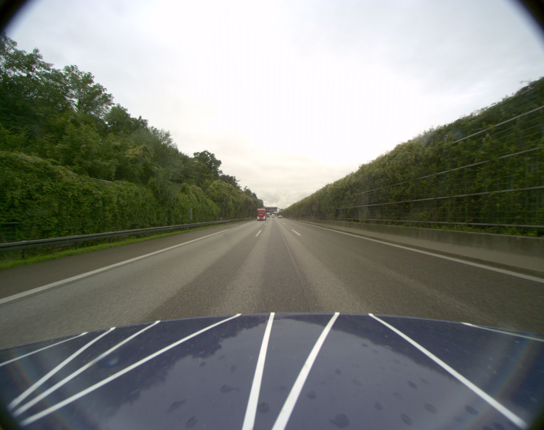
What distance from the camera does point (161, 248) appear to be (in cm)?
1043

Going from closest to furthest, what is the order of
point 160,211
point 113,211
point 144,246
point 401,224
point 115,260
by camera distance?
1. point 115,260
2. point 401,224
3. point 144,246
4. point 113,211
5. point 160,211

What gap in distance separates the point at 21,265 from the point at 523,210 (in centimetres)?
1605

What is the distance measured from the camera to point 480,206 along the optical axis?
638 cm

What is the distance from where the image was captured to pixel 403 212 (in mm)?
9967

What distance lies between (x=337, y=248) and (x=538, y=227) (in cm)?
584

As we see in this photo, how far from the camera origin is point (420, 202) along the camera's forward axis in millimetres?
8922

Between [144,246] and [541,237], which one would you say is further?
[144,246]

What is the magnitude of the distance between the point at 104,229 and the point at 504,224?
19888 millimetres

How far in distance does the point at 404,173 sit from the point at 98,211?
18101 mm

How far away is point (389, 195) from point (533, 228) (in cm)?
612

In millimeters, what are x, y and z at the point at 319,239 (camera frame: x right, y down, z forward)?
(3064, 1478, 12648)

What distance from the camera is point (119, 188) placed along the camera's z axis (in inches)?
544

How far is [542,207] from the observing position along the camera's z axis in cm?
501

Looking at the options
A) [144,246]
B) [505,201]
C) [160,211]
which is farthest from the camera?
[160,211]

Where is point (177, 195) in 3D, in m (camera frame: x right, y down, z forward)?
(-10.83, -2.38, 21.52)

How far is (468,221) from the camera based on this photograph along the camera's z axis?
6.58 meters

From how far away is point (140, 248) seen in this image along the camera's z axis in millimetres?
10731

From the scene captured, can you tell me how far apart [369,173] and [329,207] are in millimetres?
9756

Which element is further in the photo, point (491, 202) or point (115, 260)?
point (115, 260)

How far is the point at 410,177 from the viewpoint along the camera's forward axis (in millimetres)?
9183

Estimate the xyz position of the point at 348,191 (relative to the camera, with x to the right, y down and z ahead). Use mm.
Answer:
(6744, -2308, 17191)
